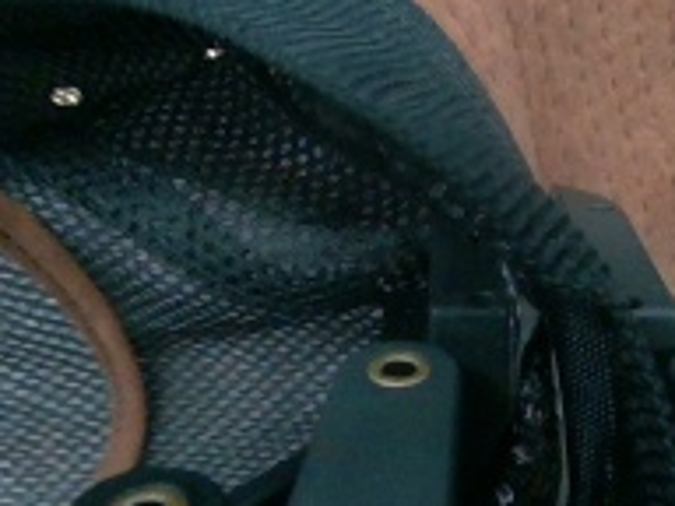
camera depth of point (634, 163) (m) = 0.145
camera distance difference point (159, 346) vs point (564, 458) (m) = 0.074
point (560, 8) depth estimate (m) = 0.142
